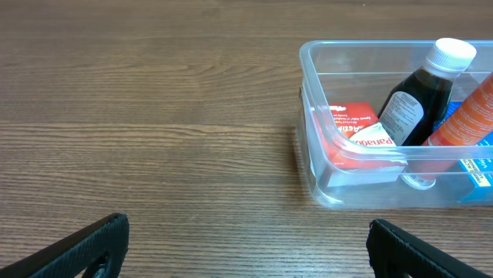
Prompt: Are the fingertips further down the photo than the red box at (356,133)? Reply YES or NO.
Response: YES

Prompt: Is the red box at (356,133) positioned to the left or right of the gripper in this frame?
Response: right

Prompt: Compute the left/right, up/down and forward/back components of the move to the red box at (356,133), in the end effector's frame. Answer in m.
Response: 0.108m right, 0.031m down, 0.156m forward

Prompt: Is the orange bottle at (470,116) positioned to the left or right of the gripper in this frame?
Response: right

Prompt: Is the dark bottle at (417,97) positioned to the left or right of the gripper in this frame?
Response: right

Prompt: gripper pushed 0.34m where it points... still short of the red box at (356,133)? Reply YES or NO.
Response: NO

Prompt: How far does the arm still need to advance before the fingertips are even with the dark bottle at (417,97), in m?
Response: 0.149m

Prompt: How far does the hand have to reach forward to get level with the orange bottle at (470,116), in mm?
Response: 105mm

